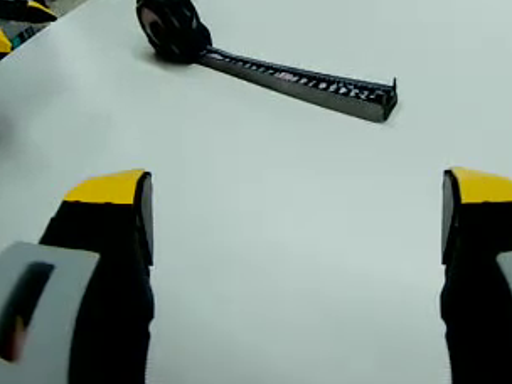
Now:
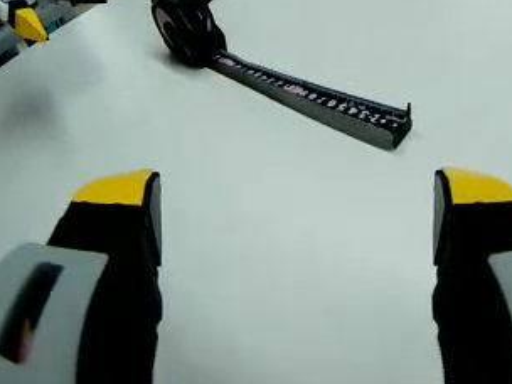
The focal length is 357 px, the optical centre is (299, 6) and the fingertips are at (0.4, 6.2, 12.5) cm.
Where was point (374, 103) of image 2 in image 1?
[362, 82]
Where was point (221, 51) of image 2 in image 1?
[207, 46]
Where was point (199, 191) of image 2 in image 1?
[193, 186]
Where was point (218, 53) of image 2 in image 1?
[204, 48]
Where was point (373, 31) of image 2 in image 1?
[350, 20]
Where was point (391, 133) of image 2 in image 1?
[381, 107]
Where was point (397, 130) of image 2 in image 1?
[386, 103]
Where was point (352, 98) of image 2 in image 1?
[341, 79]
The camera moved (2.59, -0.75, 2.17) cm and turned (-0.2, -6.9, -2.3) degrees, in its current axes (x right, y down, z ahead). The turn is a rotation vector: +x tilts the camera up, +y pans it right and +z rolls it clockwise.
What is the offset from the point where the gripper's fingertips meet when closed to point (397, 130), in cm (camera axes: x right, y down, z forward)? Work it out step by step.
In image 1: (386, 103)
Lens distortion: too large to triangulate
Depth ≈ 21.9 cm
Right of the camera ≈ 6.5 cm
Down from the camera ≈ 8.2 cm
From the fingertips = (right, down, depth) - fingertips = (6.5, 8.2, 21.9) - (0.4, 6.2, 12.5) = (6.1, 2.0, 9.4) cm
Is that point where the fingertips would close? no
